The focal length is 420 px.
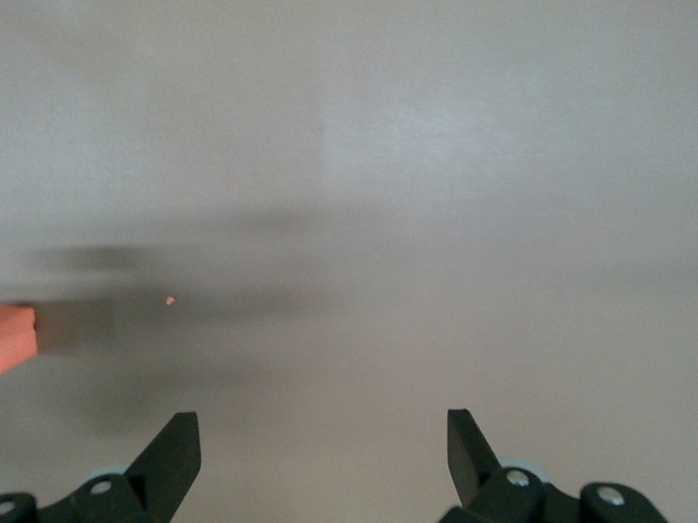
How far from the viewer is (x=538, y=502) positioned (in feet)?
0.32

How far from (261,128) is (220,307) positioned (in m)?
0.23

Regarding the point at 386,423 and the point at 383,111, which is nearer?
the point at 383,111

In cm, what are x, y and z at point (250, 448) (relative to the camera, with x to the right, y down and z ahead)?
(-14.1, 25.7, 58.3)

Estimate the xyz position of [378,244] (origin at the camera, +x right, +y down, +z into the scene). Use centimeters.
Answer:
(3.3, -2.3, 52.0)

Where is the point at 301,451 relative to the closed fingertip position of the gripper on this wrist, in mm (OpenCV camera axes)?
(-59, 202, 419)

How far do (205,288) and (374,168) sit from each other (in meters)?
0.26

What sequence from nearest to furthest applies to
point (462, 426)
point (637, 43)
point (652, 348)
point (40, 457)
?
point (462, 426)
point (637, 43)
point (652, 348)
point (40, 457)

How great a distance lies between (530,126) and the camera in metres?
0.49

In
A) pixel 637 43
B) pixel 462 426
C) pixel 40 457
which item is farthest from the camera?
pixel 40 457

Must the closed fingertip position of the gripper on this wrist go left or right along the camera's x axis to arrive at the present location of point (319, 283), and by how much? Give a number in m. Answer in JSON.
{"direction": "left", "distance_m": 0.030}

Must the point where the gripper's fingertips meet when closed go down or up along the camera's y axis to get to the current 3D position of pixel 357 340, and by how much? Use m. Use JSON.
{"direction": "down", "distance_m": 0.040}

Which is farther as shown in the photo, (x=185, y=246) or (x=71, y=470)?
(x=71, y=470)

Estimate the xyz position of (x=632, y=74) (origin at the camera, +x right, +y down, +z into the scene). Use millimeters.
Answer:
(318, -215, 475)

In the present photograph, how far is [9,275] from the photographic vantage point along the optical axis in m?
0.54

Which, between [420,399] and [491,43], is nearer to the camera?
[491,43]

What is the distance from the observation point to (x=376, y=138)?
49.3 cm

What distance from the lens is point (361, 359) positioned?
553mm

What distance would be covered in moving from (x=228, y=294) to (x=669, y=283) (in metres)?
0.56

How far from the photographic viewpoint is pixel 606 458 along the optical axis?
0.58m

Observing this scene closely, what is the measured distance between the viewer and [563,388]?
1.832ft

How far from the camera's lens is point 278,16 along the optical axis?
467 millimetres

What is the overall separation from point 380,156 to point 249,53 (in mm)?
188

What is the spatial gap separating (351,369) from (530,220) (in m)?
0.29

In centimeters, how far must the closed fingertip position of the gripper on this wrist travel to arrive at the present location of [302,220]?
37.2

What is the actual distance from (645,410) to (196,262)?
0.62 m

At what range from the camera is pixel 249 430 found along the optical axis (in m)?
0.58
